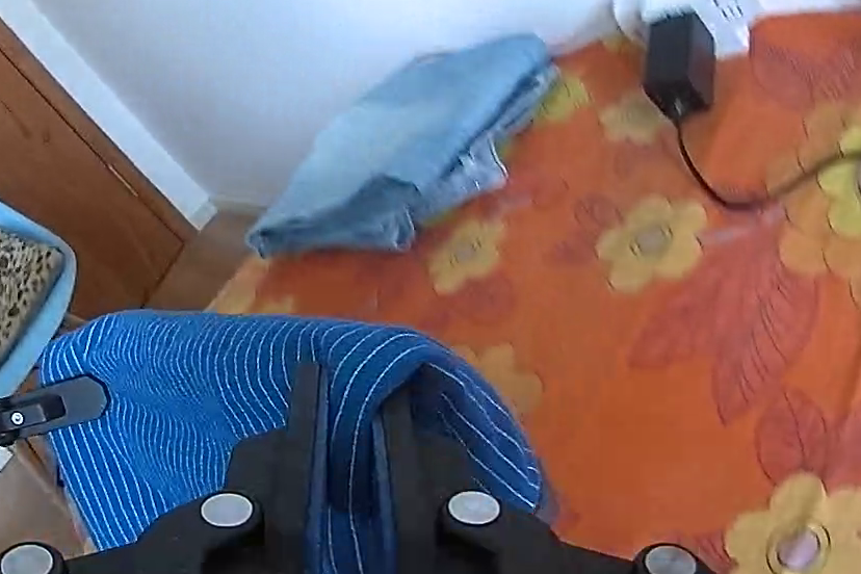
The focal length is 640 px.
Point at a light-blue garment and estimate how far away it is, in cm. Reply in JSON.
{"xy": [417, 144], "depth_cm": 50.0}
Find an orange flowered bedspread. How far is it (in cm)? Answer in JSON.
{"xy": [851, 383], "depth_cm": 20.7}
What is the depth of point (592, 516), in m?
0.25
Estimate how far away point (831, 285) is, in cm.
24.5
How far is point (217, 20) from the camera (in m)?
1.03
